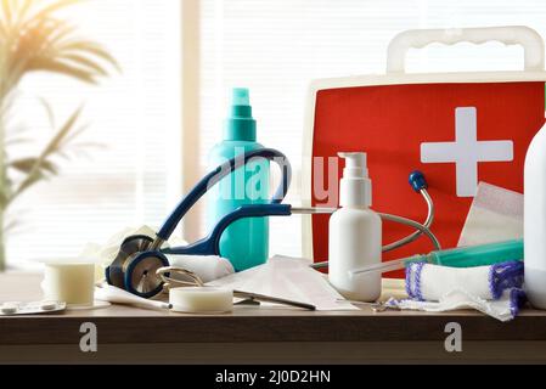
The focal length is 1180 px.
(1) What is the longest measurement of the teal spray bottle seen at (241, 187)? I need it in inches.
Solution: 7.4 in end to end.
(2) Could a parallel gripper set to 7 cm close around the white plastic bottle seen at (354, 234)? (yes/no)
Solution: yes
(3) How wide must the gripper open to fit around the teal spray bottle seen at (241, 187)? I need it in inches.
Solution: The teal spray bottle seen at (241, 187): about 2.4 in.
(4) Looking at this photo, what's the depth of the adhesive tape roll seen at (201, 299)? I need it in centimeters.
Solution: Close to 99.6 cm.
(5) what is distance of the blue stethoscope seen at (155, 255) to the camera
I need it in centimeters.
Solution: About 109.5 cm from the camera.
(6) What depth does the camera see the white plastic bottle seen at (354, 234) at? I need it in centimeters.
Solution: It's roughly 106.9 cm from the lens.
